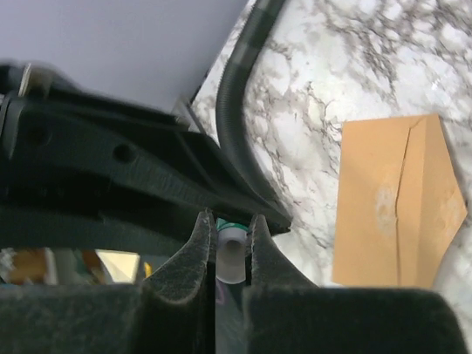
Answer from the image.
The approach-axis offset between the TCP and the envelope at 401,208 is 151mm.
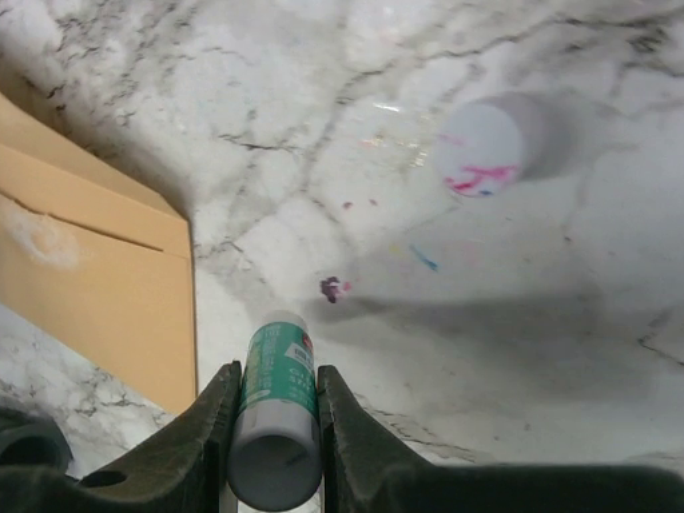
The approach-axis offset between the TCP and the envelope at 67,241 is 107mm.
